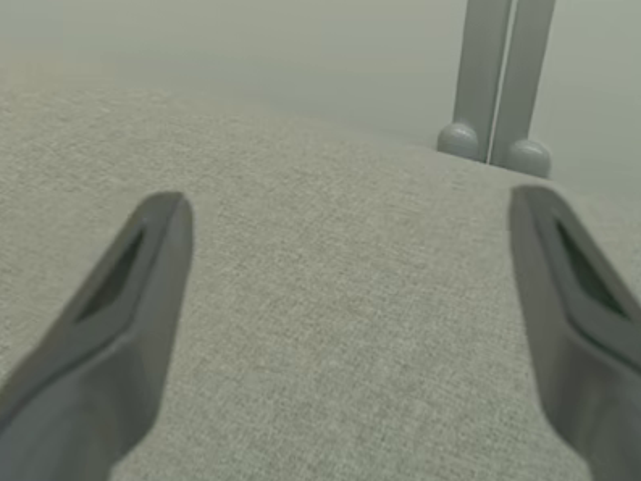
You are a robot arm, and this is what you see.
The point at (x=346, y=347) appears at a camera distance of 0.292 metres.
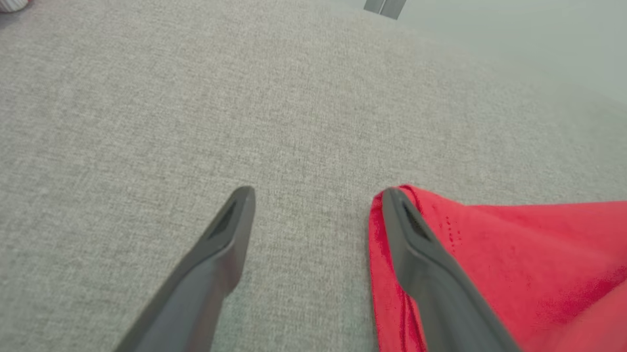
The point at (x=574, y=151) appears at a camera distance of 0.257 metres.
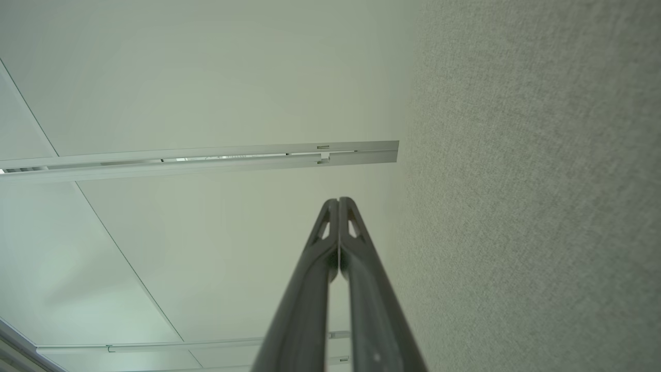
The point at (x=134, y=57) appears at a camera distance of 0.595 metres.
